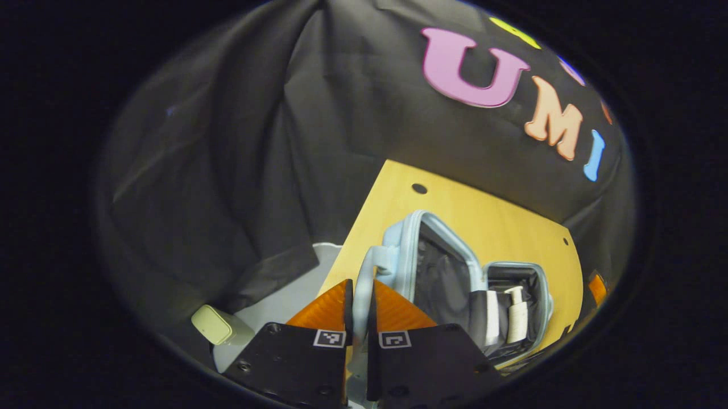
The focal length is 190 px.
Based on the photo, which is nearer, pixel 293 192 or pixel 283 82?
pixel 283 82

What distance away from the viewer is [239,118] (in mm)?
336

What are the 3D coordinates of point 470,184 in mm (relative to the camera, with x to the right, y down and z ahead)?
(405, -99, 600)

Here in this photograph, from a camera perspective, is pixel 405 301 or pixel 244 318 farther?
pixel 244 318

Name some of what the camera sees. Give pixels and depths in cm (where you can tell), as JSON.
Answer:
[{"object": "small beige box", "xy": [213, 325]}, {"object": "table", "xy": [483, 216], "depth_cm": 49.4}, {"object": "tube", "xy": [492, 324]}, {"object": "bottle", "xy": [516, 321]}]

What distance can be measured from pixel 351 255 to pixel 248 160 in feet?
1.400

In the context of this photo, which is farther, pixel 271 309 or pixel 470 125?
pixel 271 309

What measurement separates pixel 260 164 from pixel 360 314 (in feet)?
1.862

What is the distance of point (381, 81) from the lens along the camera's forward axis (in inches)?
16.19

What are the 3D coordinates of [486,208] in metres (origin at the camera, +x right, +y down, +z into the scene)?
(0.423, 0.003, 0.524)

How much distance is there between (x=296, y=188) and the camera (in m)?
0.695

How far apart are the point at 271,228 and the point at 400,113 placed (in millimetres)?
683

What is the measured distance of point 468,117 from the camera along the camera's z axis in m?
0.416

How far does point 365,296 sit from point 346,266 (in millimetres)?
228

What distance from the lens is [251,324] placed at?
0.598 meters

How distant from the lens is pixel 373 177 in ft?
2.346

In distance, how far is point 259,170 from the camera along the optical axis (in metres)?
0.505

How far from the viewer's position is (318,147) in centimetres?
61.1
